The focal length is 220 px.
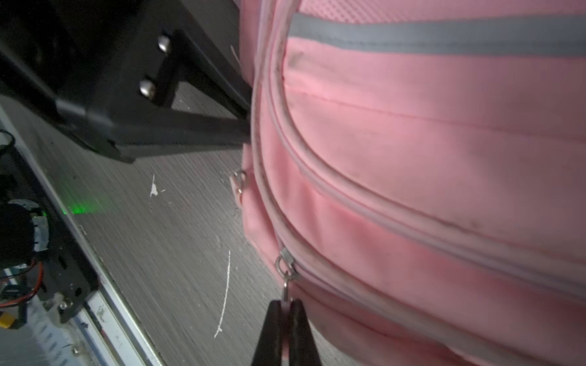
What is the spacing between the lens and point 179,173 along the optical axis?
211mm

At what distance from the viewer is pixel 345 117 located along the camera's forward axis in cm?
7.8

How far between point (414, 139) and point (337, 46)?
0.043 m

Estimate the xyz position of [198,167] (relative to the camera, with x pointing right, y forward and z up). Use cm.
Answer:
(-8.8, 20.5, 1.4)

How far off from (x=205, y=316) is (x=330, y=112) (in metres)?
0.210

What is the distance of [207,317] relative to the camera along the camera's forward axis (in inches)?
8.03

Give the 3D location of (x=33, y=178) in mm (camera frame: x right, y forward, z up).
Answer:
(-300, 250, 4)

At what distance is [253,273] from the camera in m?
0.193

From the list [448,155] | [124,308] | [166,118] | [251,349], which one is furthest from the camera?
[124,308]

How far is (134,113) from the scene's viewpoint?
3.61 inches

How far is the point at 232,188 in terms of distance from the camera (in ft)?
0.645

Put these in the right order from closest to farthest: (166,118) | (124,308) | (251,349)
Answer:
(166,118)
(251,349)
(124,308)

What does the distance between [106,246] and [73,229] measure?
0.045 meters

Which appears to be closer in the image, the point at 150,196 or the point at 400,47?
the point at 400,47

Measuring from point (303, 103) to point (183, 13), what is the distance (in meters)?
0.074

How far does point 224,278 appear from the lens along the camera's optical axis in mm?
200

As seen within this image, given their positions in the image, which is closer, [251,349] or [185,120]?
[185,120]

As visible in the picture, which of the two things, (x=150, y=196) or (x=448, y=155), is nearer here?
(x=448, y=155)

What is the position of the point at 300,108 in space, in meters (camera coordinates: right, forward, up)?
(0.003, 0.093, 0.029)

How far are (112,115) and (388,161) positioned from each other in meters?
0.105

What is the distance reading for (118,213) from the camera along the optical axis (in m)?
0.229

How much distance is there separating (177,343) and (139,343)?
4.6 centimetres

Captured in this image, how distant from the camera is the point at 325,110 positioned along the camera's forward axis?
0.277ft
